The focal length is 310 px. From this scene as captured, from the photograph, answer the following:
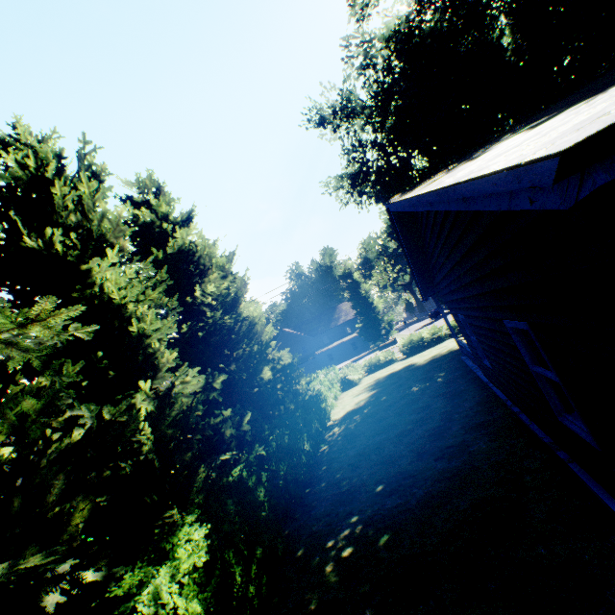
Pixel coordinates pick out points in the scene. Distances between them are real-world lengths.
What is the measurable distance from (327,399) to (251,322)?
5953 millimetres

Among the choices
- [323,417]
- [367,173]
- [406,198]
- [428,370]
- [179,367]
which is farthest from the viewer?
[367,173]

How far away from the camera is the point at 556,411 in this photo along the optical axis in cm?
440

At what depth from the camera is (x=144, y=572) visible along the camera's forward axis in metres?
3.96

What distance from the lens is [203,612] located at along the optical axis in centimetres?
391

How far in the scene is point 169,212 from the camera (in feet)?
42.3

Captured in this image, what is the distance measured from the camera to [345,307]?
67312 mm

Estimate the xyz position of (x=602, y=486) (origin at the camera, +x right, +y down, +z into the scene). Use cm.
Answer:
(393, 239, 411)

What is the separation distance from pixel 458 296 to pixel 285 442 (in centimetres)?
665

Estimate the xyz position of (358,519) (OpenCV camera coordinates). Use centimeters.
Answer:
(105, 433, 629)

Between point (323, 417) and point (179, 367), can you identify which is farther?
point (323, 417)

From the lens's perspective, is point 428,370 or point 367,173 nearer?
point 428,370

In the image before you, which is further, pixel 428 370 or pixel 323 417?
pixel 428 370

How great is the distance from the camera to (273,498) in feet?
22.1

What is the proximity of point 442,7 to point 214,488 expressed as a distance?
83.0ft

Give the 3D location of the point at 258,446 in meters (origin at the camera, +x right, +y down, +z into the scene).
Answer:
(-1.44, 4.12, 9.12)

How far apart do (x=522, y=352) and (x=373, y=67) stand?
2365 centimetres

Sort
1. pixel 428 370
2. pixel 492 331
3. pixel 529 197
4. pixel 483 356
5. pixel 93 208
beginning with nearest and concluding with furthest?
pixel 529 197 → pixel 492 331 → pixel 93 208 → pixel 483 356 → pixel 428 370

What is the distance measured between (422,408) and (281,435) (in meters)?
5.24

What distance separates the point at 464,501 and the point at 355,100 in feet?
80.0

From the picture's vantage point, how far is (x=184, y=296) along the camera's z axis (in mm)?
12773

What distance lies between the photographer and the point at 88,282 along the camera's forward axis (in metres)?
7.29

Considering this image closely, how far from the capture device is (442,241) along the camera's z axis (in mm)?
6133
